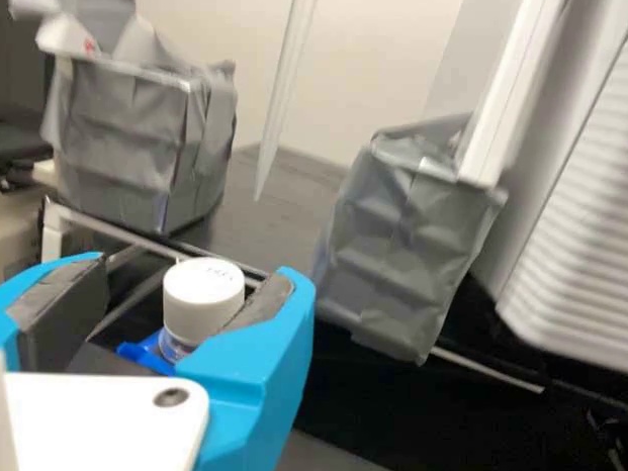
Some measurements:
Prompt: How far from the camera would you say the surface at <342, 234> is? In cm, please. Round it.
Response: 27

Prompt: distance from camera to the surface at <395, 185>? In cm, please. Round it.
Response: 25

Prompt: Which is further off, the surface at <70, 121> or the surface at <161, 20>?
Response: surface at <161, 20>

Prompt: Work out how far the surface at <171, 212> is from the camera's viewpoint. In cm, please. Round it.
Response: 32

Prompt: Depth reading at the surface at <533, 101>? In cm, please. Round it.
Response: 29

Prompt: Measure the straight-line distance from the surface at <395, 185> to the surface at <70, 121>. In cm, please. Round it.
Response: 23

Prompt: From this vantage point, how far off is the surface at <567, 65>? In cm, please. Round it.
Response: 26

